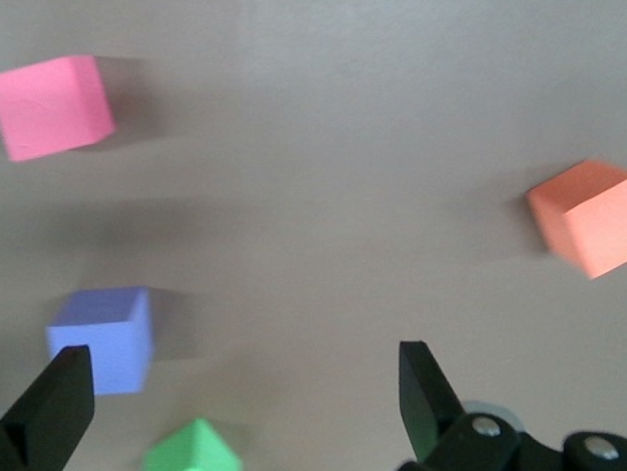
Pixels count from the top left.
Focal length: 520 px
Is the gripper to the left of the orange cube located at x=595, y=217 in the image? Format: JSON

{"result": true}

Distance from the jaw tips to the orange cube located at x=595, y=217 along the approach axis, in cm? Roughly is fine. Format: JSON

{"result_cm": 22}

